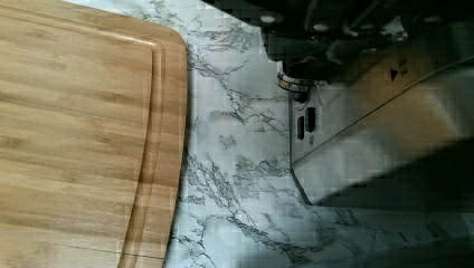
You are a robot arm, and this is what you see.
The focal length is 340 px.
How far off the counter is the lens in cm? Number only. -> 25.3
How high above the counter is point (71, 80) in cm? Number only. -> 1.8
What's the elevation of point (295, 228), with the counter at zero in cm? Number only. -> 0.0
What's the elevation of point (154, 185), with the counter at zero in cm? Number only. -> 1.8
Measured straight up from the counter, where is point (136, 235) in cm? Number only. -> 1.7
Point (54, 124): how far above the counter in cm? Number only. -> 1.8
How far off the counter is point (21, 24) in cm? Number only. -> 1.8
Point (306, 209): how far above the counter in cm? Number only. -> 0.0
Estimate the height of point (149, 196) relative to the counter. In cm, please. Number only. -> 1.6
